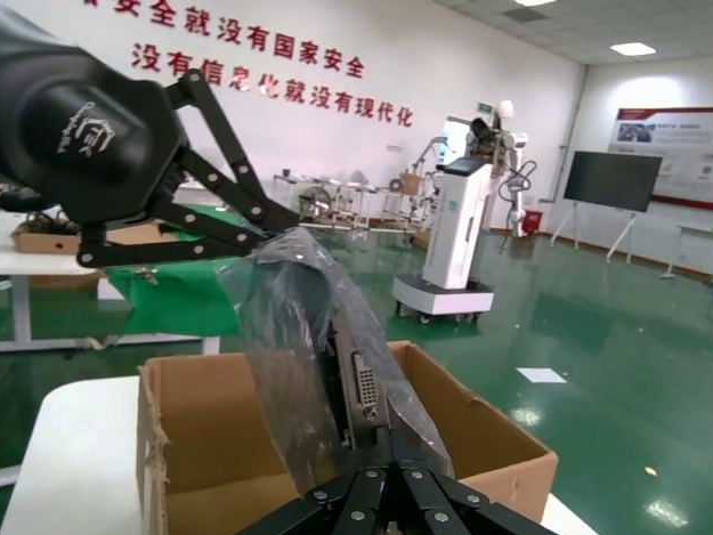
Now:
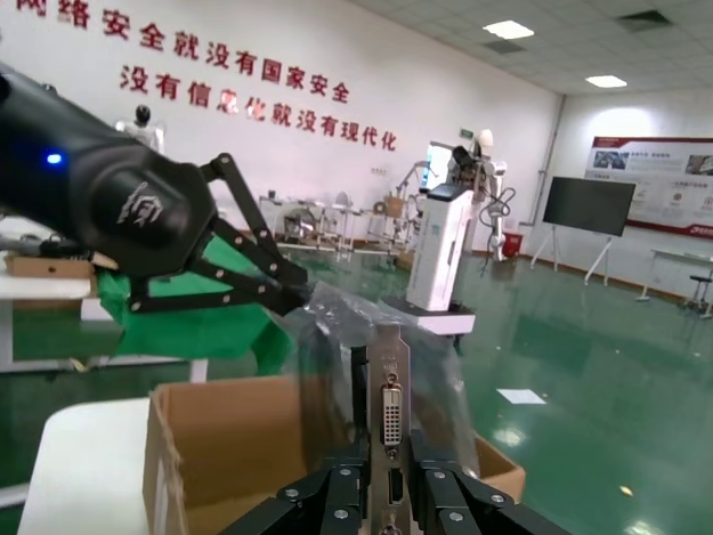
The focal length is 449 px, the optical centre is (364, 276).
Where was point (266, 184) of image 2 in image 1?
[280, 162]
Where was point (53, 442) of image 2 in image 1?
[48, 419]
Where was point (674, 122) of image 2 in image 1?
[705, 91]
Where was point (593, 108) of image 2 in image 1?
[618, 79]
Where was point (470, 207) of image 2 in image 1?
[489, 181]
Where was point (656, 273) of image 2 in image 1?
[682, 250]
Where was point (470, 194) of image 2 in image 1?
[489, 168]
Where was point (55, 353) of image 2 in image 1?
[71, 331]
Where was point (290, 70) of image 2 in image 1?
[303, 44]
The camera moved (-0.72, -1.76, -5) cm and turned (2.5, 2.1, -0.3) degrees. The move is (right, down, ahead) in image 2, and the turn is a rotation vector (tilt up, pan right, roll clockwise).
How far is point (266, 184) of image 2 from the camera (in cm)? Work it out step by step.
Same point in image 1: (280, 162)
Lens distortion: small
With the camera's turn undone = (280, 162) rotated by (-2.5, -2.1, 0.3) degrees = (264, 181)
Shift in y = 181 − 184 = -3 px, too small to triangulate
Depth ≈ 585.7 cm
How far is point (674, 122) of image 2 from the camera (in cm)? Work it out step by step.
Same point in image 1: (705, 91)
Lens distortion: small
With the camera's turn undone = (705, 91) rotated by (-2.5, -2.1, 0.3) degrees = (675, 120)
Shift in y = 120 − 122 = -2 px, too small to triangulate
Depth ≈ 598.8 cm
